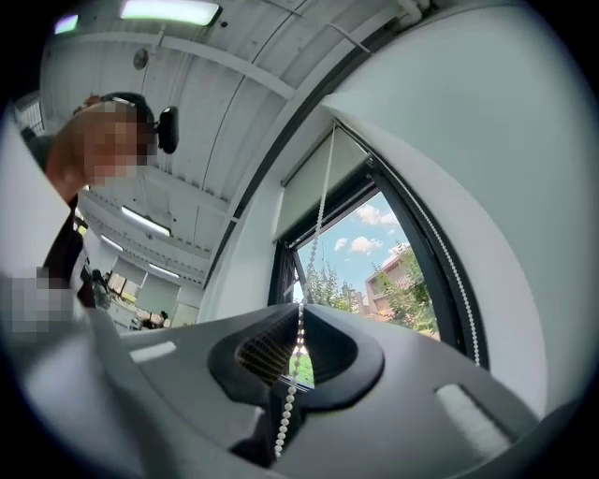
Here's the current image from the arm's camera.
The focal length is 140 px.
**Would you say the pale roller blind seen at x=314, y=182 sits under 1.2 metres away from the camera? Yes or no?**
Yes

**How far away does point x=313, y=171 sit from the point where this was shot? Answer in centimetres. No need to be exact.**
88 centimetres

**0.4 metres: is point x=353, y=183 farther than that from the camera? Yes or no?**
Yes

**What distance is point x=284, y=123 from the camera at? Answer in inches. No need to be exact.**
38 inches

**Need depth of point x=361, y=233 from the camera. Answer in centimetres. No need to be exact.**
61 centimetres

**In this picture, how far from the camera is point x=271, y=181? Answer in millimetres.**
1227 millimetres

